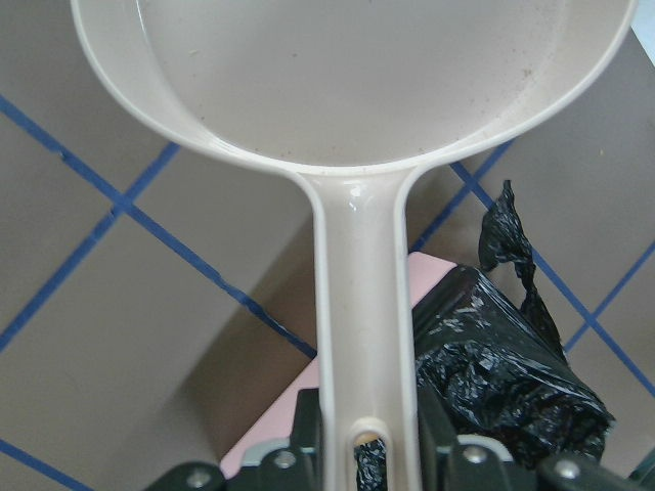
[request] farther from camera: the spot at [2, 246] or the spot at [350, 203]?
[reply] The spot at [2, 246].
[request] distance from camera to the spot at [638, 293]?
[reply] Approximately 54.4 centimeters.
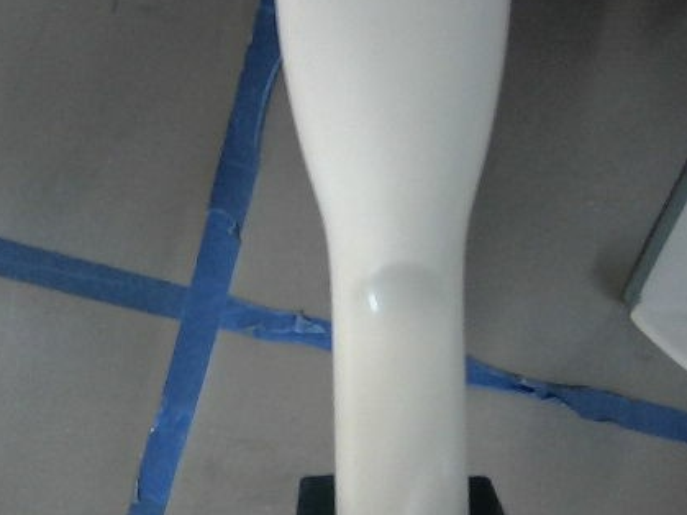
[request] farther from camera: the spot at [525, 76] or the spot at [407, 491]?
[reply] The spot at [525, 76].
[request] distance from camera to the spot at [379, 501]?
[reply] Approximately 13.0 centimeters.
